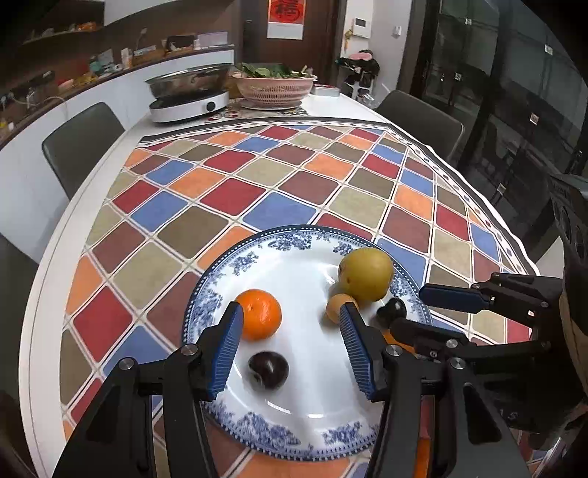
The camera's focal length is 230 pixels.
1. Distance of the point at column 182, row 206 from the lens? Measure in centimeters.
27.5
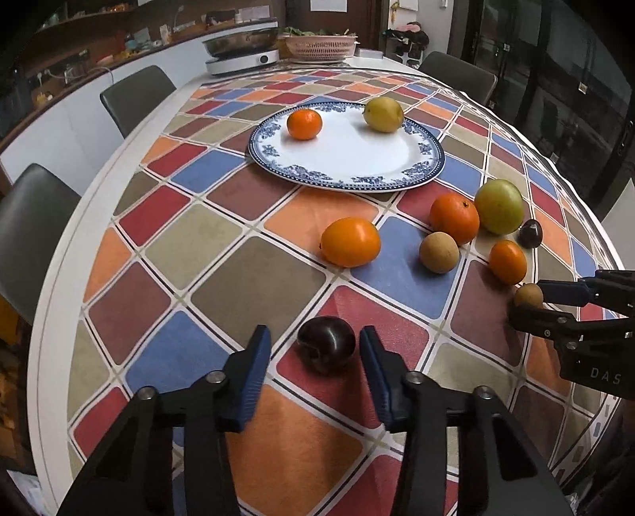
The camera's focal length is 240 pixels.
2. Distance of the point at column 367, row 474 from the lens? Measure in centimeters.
9.2
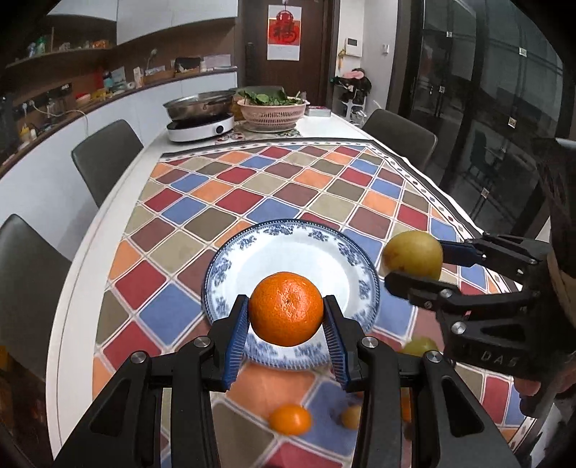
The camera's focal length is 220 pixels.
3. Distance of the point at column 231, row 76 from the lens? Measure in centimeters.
136.4
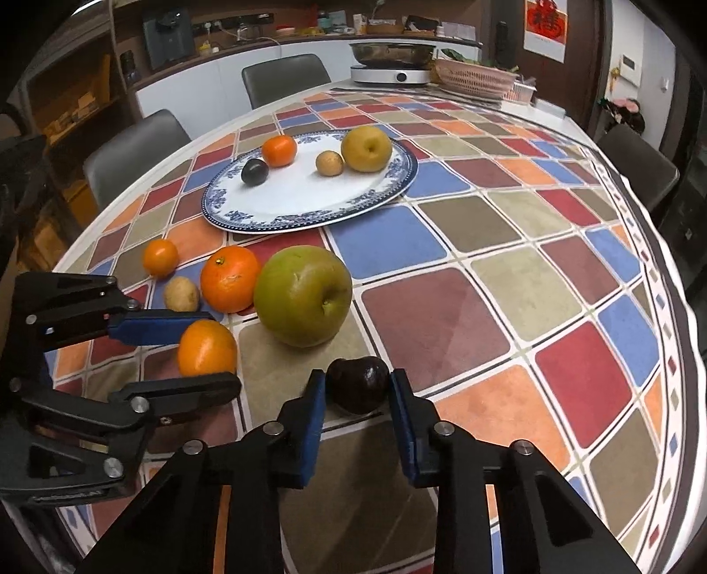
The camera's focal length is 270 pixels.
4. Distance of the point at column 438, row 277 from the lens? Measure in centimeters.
16.6
